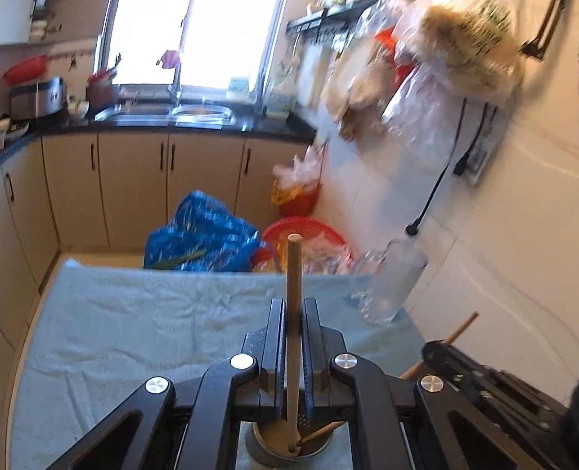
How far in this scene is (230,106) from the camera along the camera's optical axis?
1.591 m

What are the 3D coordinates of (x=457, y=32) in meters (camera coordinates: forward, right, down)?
(0.308, 0.282, -0.344)

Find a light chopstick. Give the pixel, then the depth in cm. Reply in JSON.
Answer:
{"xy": [293, 276], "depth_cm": 10.3}

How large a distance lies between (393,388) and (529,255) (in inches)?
20.37

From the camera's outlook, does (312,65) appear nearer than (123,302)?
No

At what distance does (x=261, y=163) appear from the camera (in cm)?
133.7

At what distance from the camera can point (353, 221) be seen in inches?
38.67

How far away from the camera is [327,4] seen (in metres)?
0.890

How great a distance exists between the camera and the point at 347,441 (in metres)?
0.293

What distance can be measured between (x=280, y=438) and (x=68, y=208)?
154.7 cm

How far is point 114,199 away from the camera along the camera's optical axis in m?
1.212

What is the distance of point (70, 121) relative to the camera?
981 mm

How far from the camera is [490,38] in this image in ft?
0.936

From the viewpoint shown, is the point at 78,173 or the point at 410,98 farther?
the point at 78,173

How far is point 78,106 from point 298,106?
127.1 cm

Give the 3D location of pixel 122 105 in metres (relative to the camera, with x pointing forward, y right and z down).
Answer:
(1.330, -1.024, -0.792)

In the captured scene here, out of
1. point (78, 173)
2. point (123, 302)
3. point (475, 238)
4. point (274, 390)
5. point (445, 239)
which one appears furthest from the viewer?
point (78, 173)

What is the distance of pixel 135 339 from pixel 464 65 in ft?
2.327
